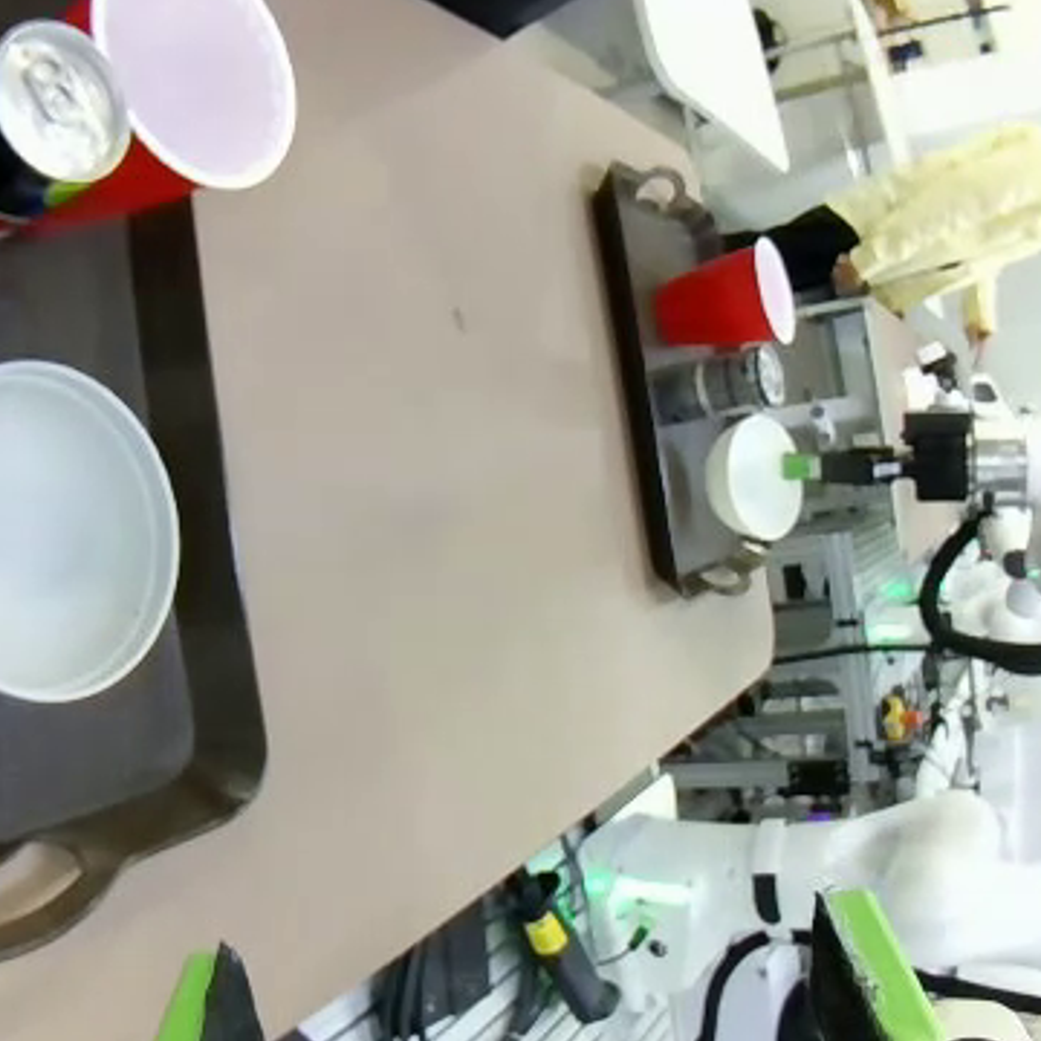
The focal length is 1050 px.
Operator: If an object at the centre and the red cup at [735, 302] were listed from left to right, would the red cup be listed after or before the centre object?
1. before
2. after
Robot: 2
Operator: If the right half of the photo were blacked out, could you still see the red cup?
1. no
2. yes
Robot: 1
